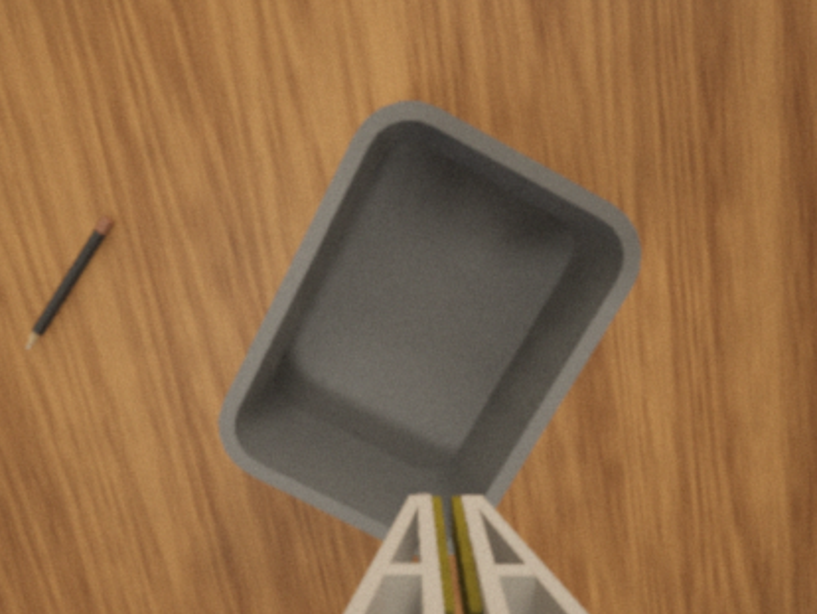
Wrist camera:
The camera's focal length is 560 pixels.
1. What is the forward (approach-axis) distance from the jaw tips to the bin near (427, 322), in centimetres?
18.4 centimetres
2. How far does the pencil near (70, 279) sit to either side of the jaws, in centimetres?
left by 18.8 centimetres
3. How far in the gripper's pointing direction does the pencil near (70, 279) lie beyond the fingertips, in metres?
0.184 metres
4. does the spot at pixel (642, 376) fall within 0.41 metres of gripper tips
yep
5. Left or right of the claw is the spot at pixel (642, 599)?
right
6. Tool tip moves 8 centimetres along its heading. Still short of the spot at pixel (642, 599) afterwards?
yep
